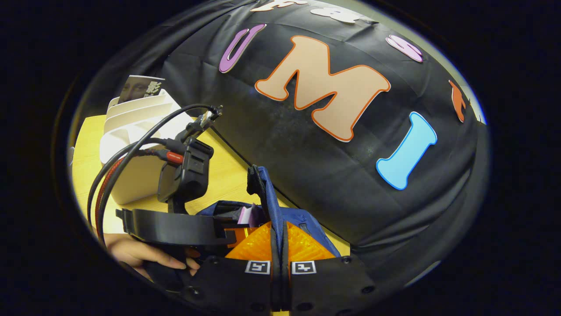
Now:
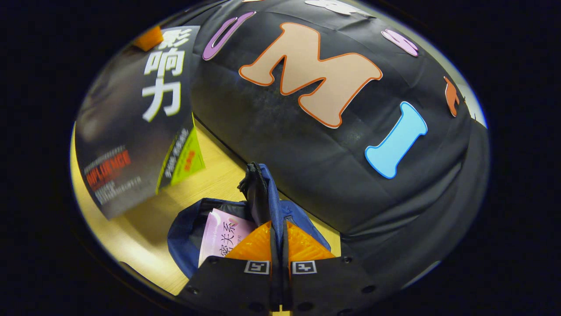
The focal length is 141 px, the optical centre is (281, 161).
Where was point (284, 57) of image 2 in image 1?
[297, 71]
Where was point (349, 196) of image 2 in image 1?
[360, 208]
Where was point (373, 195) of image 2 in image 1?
[384, 207]
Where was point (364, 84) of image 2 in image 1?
[373, 96]
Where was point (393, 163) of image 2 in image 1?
[404, 174]
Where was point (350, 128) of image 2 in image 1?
[361, 141]
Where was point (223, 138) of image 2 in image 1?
[240, 149]
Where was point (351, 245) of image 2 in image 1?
[360, 255]
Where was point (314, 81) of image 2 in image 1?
[326, 96]
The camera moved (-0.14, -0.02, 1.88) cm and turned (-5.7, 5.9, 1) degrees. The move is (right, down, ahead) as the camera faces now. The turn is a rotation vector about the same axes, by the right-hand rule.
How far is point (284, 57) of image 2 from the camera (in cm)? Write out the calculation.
Match in image 1: (297, 71)
Lens distortion: too large to triangulate
Estimated depth ≈ 30.9 cm
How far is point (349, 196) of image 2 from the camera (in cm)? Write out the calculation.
Match in image 1: (360, 208)
Lens distortion: too large to triangulate
Estimated depth ≈ 50.4 cm
